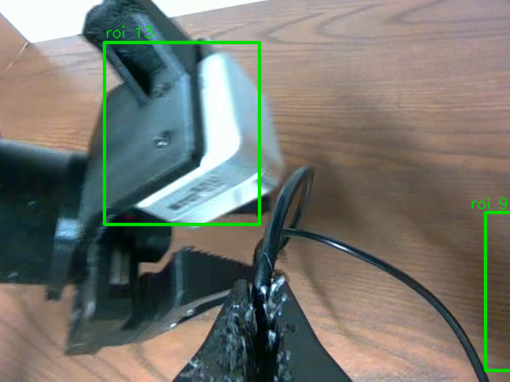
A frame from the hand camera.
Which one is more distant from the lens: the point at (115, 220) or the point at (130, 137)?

The point at (115, 220)

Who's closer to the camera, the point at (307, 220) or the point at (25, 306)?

The point at (307, 220)

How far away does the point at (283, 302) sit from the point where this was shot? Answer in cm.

Around 8.2 cm

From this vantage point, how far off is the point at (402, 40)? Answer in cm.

Around 44.3 cm

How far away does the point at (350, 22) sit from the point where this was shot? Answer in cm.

Around 49.5 cm

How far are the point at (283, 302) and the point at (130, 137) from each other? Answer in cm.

Around 7.0 cm

